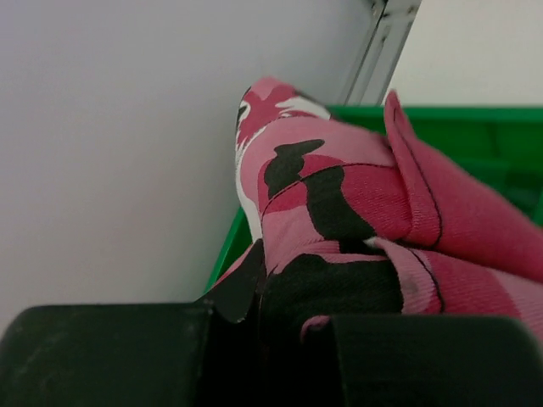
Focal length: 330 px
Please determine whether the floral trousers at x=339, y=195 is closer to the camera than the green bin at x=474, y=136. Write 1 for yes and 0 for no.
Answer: 1
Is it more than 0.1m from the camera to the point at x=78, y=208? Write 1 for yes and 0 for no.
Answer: 1
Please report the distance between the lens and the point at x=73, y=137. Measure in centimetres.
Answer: The point at x=73, y=137 sits about 24.5cm away.
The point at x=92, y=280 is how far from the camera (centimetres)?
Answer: About 27.6cm from the camera.
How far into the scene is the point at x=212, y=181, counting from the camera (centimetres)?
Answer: Looks like 33.6cm.
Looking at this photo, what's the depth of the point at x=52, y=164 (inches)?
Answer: Its depth is about 9.4in.
